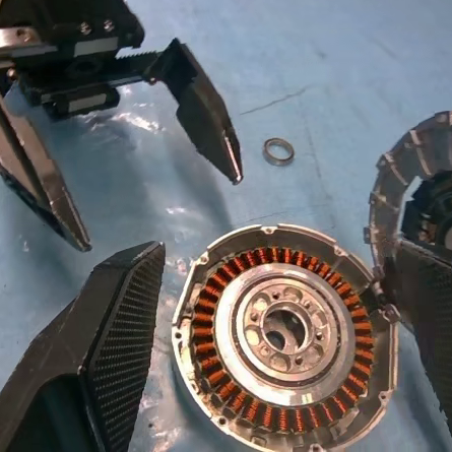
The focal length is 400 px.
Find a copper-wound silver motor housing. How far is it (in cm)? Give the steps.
Pixel: (285, 344)
Edge pixels: (172, 338), (397, 338)
Size in pixels = 397 − 172 = 225 px
Actual size ≈ 9.4 cm
Distance from the camera = focal length × actual size ÷ size in pixels = 400 × 9.4 ÷ 225 = 16.7 cm
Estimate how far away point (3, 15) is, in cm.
17.7
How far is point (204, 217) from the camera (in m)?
0.221
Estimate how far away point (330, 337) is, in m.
0.168
